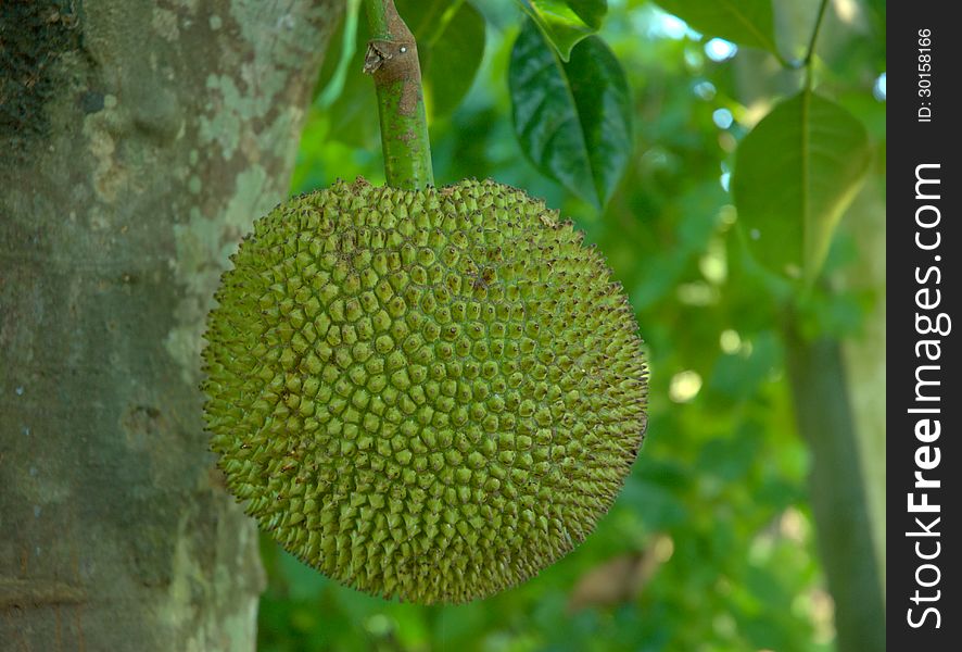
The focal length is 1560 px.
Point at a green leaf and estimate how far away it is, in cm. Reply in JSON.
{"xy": [571, 112], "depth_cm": 103.3}
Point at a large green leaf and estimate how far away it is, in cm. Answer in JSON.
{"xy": [799, 180], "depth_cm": 111.4}
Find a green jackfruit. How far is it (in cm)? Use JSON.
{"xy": [425, 385], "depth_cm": 80.3}
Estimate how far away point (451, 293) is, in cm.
81.0
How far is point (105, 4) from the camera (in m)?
0.841
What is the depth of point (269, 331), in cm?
80.9
